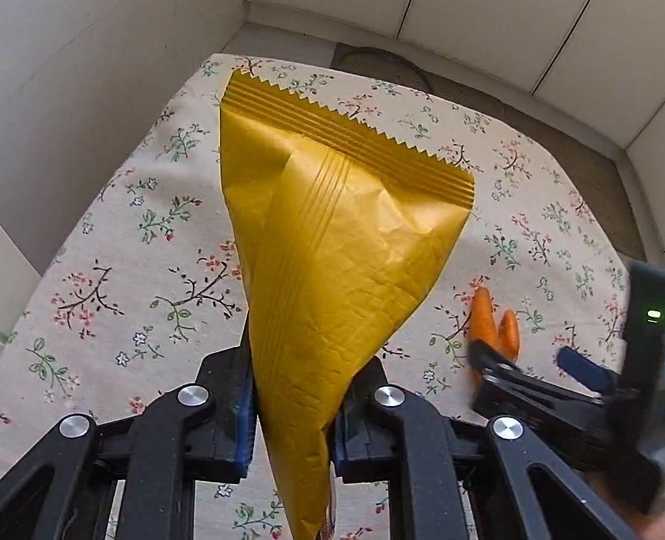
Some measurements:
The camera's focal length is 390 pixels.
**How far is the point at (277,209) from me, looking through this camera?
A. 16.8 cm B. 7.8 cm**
B. 7.8 cm

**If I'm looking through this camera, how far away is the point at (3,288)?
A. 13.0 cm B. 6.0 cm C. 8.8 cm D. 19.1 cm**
D. 19.1 cm

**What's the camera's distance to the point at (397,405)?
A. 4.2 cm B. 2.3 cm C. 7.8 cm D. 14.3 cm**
C. 7.8 cm

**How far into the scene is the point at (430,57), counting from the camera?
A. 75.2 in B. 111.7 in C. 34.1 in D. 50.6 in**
C. 34.1 in

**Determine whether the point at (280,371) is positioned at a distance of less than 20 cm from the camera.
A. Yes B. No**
A. Yes

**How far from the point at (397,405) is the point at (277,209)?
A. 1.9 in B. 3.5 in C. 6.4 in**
A. 1.9 in

